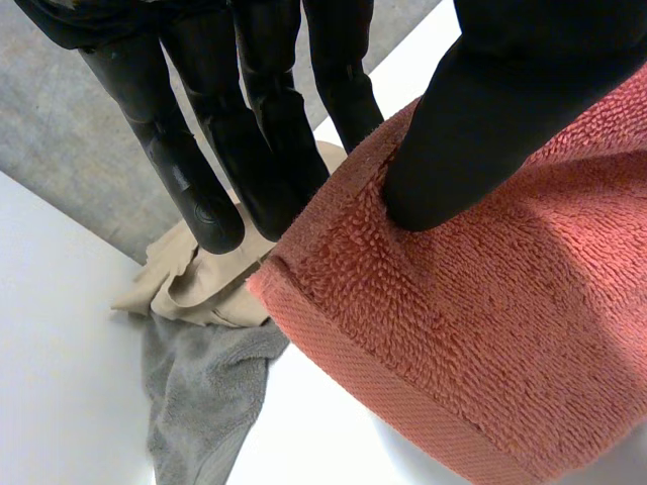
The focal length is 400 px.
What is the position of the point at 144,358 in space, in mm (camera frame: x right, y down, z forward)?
(-247, 154, 541)

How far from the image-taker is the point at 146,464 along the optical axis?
420 mm

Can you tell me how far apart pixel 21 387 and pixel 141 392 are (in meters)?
0.132

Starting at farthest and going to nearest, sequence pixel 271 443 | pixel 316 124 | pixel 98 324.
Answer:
pixel 316 124, pixel 98 324, pixel 271 443

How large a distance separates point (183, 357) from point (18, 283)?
9.55 inches

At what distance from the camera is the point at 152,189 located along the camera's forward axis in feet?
2.367

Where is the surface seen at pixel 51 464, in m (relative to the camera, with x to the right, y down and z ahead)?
(-0.245, 0.196, 0.353)

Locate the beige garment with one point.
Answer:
(203, 284)

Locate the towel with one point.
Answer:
(485, 304)

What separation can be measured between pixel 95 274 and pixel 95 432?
11.37 inches

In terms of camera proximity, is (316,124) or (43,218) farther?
(316,124)

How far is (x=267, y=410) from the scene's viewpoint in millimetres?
339

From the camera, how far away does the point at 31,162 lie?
2.127ft

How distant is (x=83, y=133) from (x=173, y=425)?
51.1cm

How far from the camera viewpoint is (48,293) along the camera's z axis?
1.692 feet

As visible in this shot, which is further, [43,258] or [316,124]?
[316,124]

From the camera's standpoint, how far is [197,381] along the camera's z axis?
0.391m

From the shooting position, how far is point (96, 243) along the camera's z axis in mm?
691

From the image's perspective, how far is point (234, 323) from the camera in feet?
1.316
